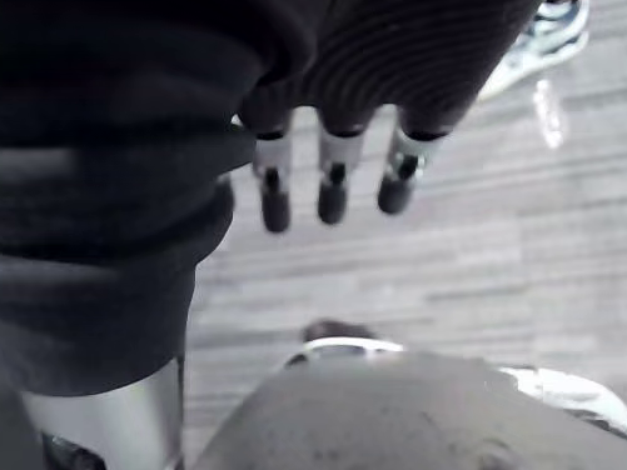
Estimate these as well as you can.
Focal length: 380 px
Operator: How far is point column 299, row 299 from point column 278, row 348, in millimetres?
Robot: ~83 millimetres
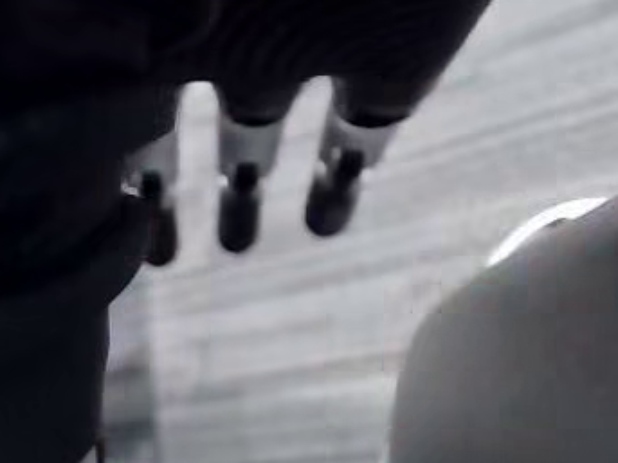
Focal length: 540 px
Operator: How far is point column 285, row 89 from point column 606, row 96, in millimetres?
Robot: ~551 millimetres
